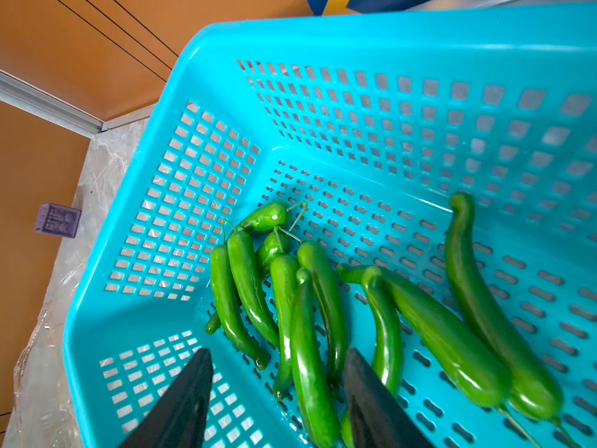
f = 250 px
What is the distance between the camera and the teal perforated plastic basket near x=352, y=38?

About 4.4 inches

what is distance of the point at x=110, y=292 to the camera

About 7.9 inches

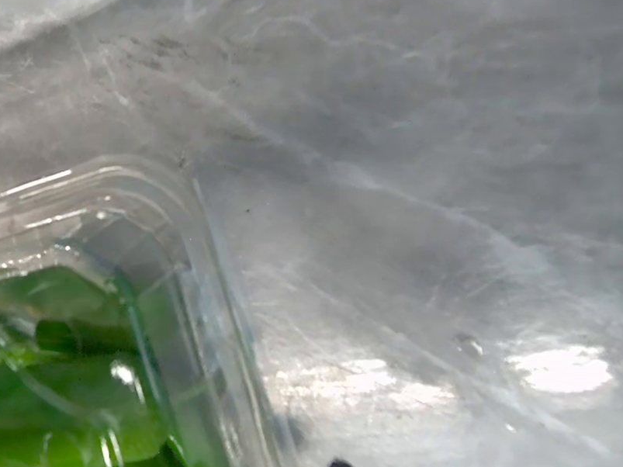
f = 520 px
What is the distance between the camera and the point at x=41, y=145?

About 5.6 inches

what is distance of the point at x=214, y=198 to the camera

About 5.7 inches

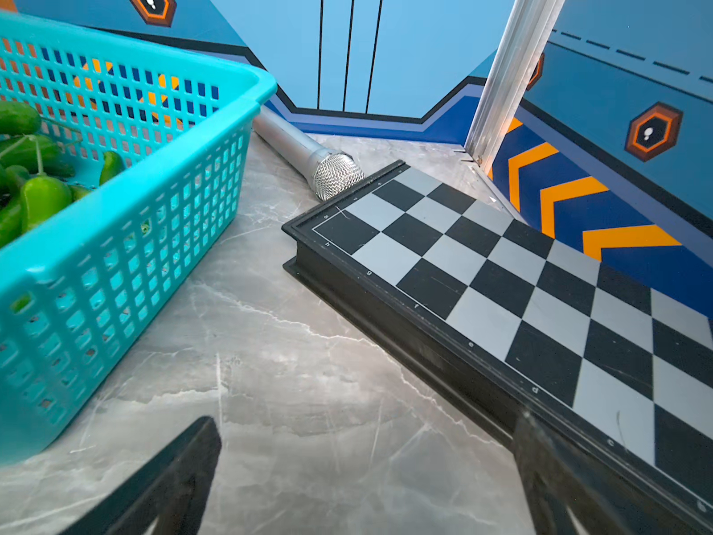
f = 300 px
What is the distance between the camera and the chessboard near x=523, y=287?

About 8.0 inches

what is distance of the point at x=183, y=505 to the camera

About 3.3 inches

